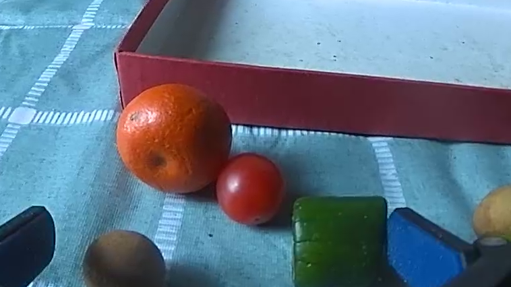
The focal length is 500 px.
Please compare the orange fruit seen at (173, 135) and the red box seen at (296, 38) and say which is nearer to the camera. Use a full sentence.
Comparing the orange fruit seen at (173, 135) with the red box seen at (296, 38), the nearer to the camera is the orange fruit.
Determine whether the orange fruit seen at (173, 135) is narrower than 30 mm. (yes/no)
no
